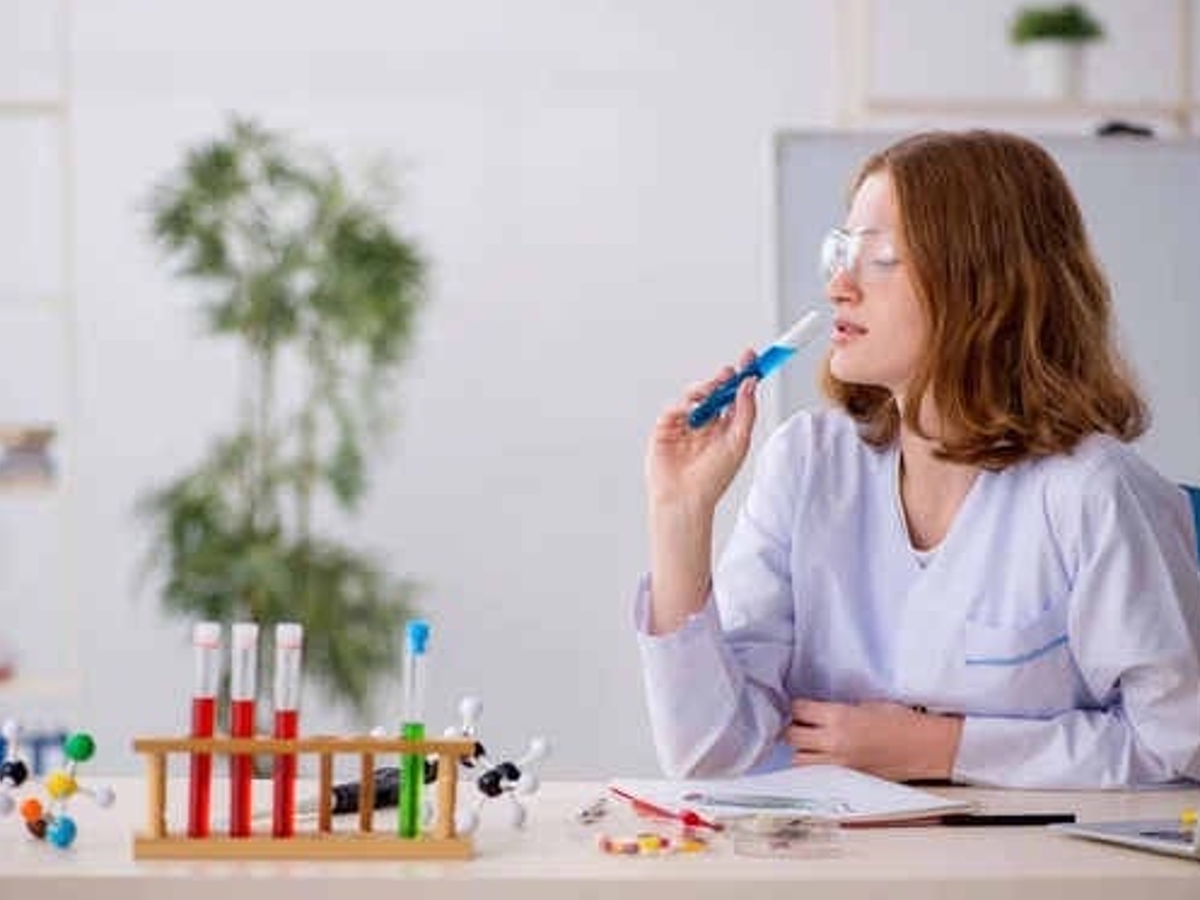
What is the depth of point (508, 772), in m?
2.243
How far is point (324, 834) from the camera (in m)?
2.100
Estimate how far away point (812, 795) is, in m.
2.306
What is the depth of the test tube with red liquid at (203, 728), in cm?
211.5
